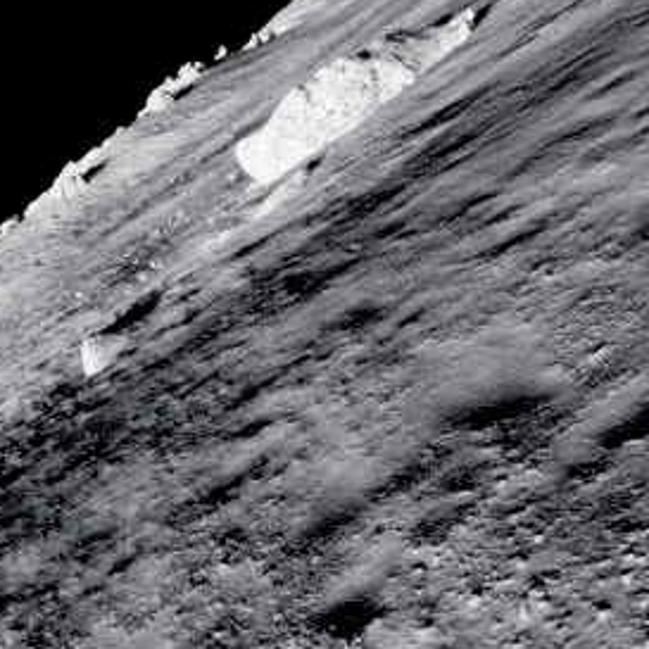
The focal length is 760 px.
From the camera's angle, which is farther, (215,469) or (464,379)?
(215,469)

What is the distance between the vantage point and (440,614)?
4.85m

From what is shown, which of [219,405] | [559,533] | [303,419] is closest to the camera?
[559,533]

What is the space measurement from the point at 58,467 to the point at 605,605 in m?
11.6

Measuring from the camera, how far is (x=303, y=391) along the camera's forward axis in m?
9.29

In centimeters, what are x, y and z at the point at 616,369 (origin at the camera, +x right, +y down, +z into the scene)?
(218, 31, 559)

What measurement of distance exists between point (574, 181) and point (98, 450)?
874cm

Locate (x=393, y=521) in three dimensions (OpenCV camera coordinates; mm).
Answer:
(545, 1479, 5988)

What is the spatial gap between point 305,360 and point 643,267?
189 inches

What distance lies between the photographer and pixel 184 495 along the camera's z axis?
29.8 feet

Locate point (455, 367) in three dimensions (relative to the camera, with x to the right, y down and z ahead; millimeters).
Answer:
(1262, 375, 7266)

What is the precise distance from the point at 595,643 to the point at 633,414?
1667mm

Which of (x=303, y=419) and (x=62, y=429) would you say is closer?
(x=303, y=419)

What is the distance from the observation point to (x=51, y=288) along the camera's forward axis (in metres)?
50.8

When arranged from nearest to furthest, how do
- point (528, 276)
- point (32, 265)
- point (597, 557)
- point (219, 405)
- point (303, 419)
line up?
point (597, 557) < point (528, 276) < point (303, 419) < point (219, 405) < point (32, 265)

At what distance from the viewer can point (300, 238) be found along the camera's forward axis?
1675 cm

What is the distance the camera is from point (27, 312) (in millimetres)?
48056

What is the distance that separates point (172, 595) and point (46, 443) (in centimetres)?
1000

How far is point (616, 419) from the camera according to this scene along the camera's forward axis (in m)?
5.15

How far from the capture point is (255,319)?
13.5 meters

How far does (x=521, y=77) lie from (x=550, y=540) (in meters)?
12.9

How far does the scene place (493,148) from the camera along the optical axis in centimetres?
1246

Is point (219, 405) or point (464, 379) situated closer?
point (464, 379)
